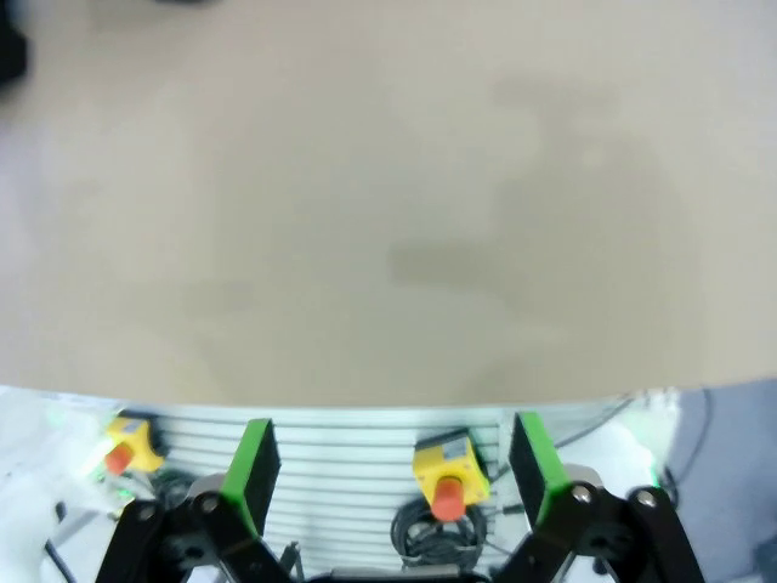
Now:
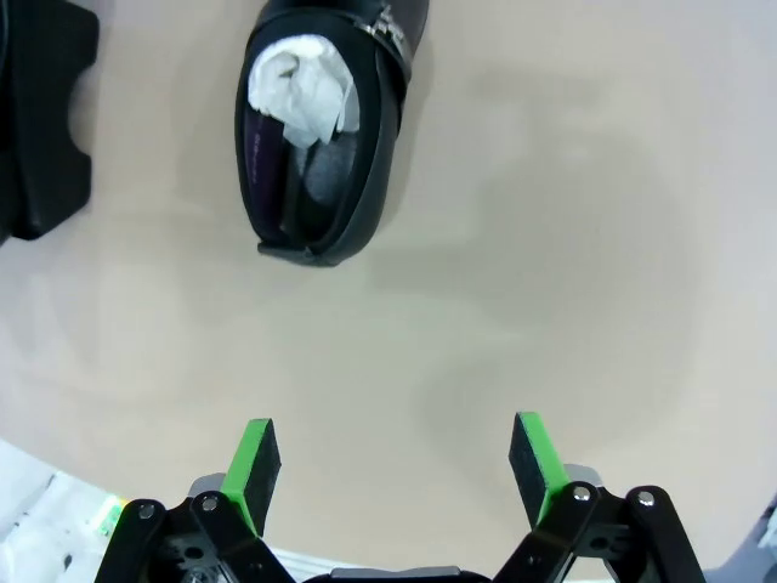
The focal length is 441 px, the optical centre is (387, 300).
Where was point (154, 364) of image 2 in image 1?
[85, 198]
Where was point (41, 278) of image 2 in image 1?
out of view
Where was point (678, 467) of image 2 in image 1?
[668, 178]
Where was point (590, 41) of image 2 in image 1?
out of view
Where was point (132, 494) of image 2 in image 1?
[92, 384]
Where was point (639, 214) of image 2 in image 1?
out of view
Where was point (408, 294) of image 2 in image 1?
[279, 22]
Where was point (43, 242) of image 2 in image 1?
[0, 132]
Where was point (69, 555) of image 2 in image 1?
[62, 502]
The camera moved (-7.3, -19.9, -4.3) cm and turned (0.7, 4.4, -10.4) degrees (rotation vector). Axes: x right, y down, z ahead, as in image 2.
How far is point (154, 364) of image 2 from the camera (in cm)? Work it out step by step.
In image 1: (85, 198)
Lens distortion: too large to triangulate
Depth ~ 35.5 cm
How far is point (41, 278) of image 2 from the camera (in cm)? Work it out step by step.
In image 1: out of view, so can't triangulate
Depth ~ 34.6 cm
